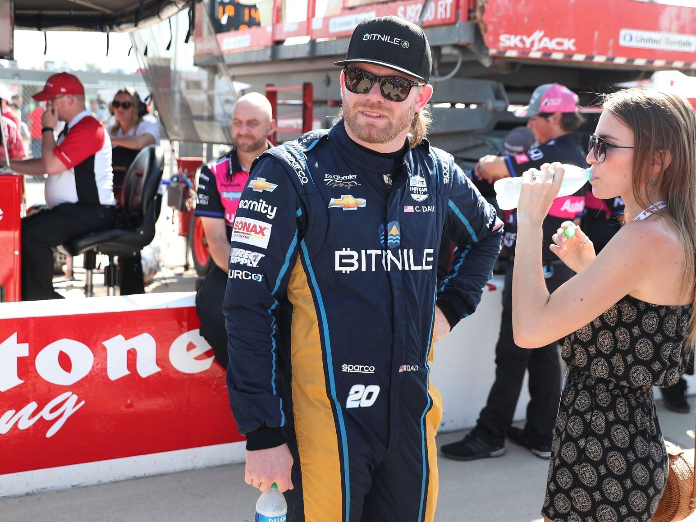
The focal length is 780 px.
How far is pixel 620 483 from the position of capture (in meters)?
2.13

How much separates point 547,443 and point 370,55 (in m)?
3.10

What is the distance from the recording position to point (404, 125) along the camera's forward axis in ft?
7.29

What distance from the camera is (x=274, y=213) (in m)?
2.04

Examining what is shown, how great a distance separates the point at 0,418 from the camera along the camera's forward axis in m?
3.64

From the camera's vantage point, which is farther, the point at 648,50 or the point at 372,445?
the point at 648,50

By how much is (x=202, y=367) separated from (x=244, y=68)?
791 centimetres

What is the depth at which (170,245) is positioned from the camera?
11725 millimetres

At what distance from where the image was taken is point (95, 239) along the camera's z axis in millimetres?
5637

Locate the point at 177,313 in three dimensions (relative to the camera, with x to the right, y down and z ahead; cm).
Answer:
(-88, 27, 406)

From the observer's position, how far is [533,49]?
7.82m

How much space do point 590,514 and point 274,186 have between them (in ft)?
4.11

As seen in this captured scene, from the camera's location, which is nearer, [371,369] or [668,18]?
[371,369]

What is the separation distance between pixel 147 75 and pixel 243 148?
4557mm

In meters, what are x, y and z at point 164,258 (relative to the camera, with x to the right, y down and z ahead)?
(-2.46, -0.03, 10.52)

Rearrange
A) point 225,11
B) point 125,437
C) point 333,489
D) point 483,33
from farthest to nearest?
point 225,11, point 483,33, point 125,437, point 333,489

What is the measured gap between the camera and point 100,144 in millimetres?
5510

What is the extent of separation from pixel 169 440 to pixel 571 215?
255cm

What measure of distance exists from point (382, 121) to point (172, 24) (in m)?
5.29

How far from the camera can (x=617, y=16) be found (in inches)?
319

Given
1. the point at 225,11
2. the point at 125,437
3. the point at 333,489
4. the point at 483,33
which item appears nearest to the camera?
the point at 333,489

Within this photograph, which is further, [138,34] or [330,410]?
[138,34]

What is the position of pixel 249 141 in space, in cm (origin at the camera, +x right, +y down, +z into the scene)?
(-54, -65, 428)
